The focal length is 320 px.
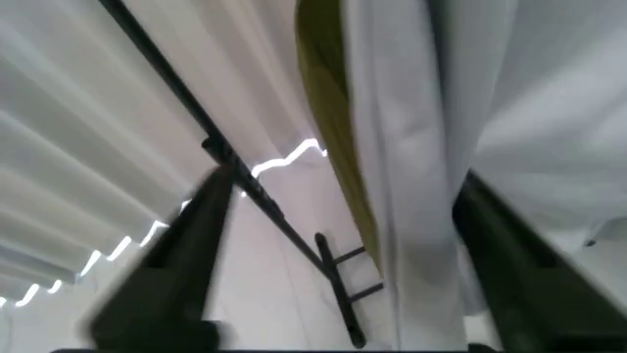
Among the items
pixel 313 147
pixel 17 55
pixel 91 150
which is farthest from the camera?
pixel 313 147

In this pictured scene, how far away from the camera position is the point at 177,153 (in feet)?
4.333

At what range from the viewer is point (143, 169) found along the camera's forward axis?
132.5 cm

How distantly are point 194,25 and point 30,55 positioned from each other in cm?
47.9

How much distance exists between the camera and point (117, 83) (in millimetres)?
1055

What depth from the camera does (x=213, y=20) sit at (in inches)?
39.59

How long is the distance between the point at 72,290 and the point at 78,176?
645 millimetres

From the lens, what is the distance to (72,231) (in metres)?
1.388

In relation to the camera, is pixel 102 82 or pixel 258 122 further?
pixel 258 122

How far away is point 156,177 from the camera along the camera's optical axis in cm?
137.5

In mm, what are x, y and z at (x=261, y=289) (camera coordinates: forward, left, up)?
(1183, 189, -419)

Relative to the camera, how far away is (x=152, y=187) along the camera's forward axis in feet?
4.576

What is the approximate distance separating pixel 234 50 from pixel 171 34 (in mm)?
202

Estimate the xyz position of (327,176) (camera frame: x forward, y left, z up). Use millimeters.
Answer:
(1385, -71, 9)

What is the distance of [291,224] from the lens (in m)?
1.308

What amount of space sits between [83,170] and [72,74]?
39.0cm

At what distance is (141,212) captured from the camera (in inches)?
57.14

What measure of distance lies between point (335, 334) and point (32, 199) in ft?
4.115

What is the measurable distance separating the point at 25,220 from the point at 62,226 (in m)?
0.122

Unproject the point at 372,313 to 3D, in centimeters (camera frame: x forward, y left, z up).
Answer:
(100.5, -19.5, -43.1)

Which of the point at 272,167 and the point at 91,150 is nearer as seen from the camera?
the point at 91,150

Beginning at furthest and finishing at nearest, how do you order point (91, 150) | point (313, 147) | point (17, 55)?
point (313, 147) > point (91, 150) > point (17, 55)
